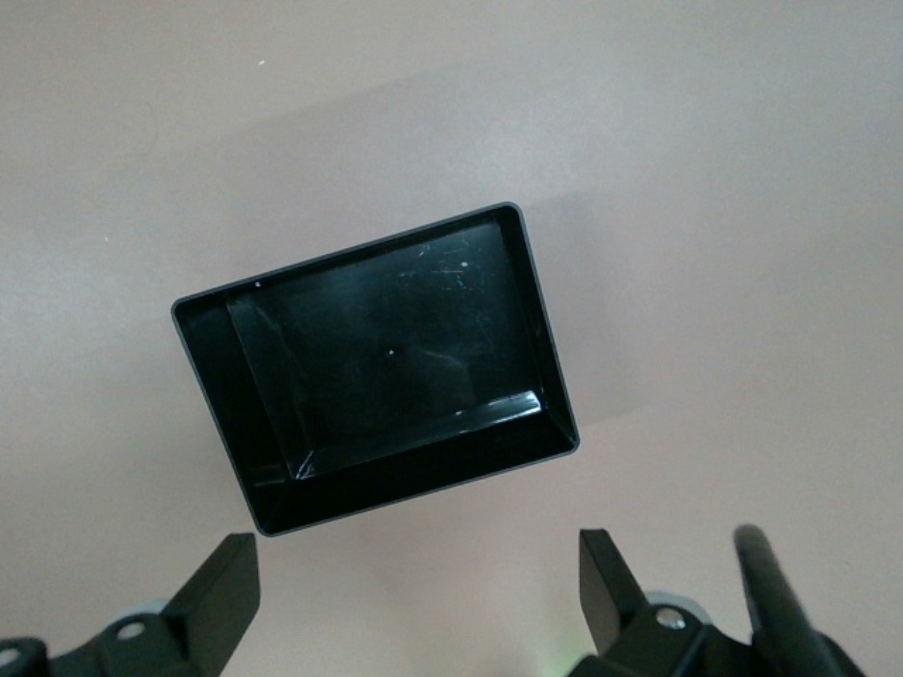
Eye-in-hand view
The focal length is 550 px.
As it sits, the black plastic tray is 11.5 centimeters tall.
